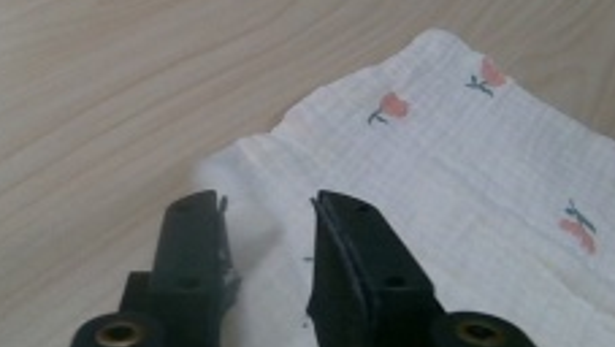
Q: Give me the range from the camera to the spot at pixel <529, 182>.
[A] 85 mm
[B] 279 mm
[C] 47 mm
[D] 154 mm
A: B
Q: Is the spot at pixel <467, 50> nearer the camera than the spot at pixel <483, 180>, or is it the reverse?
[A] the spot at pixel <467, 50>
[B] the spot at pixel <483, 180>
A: B
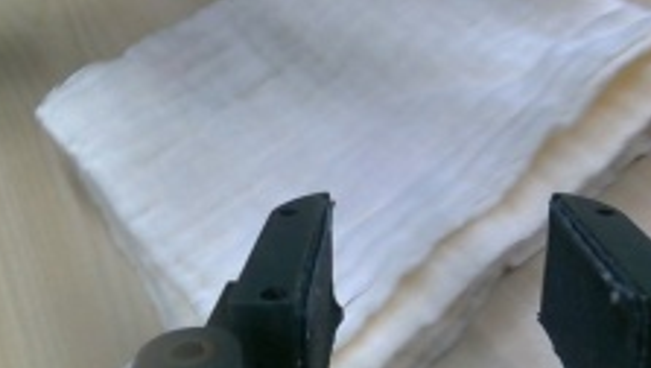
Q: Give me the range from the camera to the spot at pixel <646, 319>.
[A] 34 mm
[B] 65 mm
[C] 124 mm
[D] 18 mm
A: B
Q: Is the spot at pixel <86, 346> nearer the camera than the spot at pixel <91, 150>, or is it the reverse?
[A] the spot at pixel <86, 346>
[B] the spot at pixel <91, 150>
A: A
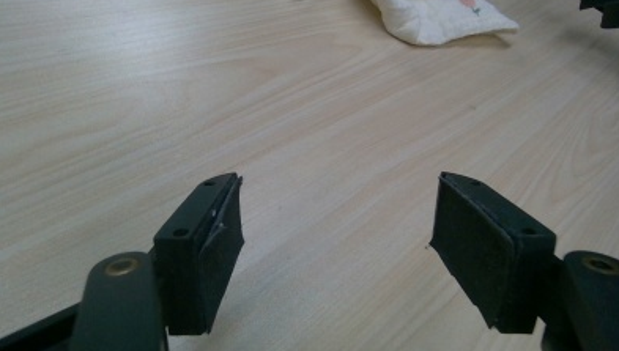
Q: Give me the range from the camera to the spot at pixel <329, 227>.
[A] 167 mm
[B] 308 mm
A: A
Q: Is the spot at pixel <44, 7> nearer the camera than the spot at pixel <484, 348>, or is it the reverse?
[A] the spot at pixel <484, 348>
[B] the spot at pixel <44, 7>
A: A
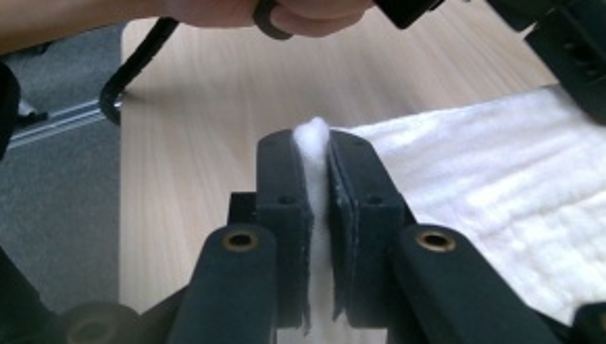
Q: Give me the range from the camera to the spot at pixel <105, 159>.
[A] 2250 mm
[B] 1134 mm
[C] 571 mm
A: B
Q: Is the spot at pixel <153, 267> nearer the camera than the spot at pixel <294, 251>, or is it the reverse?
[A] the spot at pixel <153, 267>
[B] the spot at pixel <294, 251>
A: B
